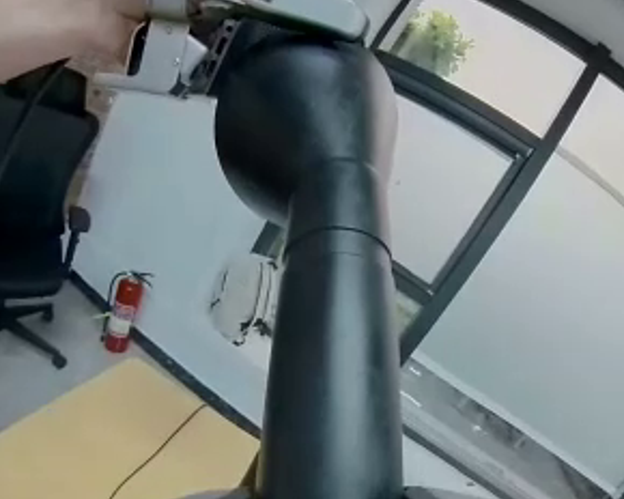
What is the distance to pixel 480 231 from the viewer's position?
1.371 meters

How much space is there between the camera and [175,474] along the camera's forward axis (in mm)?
418

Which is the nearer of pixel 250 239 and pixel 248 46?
pixel 248 46

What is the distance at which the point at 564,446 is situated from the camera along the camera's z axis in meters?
1.254

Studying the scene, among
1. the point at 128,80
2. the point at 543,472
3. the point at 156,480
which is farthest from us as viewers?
the point at 543,472

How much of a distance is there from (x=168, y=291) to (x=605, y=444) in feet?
8.411

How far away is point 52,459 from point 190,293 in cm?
128.5

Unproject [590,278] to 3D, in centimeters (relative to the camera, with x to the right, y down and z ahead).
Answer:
(133.2, 6.8, 126.8)

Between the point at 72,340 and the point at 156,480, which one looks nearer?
the point at 156,480

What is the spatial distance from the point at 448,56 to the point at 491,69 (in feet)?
0.702

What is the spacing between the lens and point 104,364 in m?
1.480

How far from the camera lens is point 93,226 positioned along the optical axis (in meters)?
1.834

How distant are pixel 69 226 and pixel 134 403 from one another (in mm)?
972

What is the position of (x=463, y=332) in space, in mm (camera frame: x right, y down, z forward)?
(747, 382, 1456)

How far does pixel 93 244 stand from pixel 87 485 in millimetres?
1858

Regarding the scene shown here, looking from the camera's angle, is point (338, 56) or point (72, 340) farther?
point (72, 340)

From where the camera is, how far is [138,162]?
1706 mm

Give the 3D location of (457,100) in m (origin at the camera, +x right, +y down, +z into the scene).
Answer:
(0.645, -0.710, 1.416)

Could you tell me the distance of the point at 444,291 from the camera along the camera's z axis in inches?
55.70

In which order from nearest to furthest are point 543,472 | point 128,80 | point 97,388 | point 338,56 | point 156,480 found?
point 338,56 < point 128,80 < point 156,480 < point 97,388 < point 543,472

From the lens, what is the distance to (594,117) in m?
1.274

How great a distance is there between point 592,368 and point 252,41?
190.8 centimetres

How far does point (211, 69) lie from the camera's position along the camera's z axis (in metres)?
0.248
